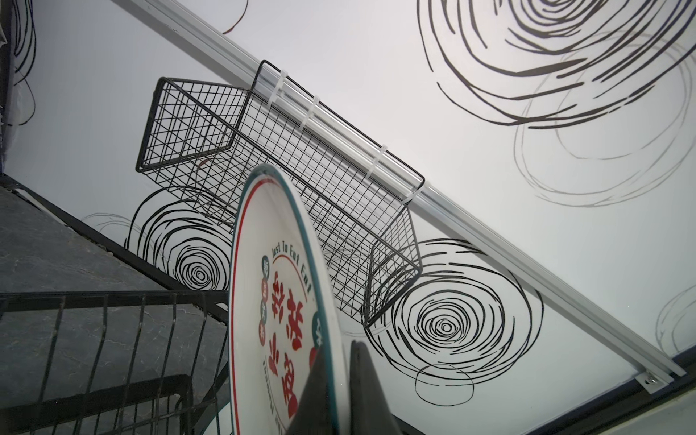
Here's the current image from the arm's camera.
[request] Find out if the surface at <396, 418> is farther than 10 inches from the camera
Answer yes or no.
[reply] Yes
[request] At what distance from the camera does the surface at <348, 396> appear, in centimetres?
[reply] Approx. 6.5 centimetres
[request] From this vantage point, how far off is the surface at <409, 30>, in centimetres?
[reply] Approx. 30.4 centimetres
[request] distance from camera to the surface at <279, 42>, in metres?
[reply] Approx. 0.333 metres
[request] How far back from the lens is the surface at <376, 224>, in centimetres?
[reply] Approx. 38.0 centimetres
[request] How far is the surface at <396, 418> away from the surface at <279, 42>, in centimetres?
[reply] Approx. 71.7 centimetres
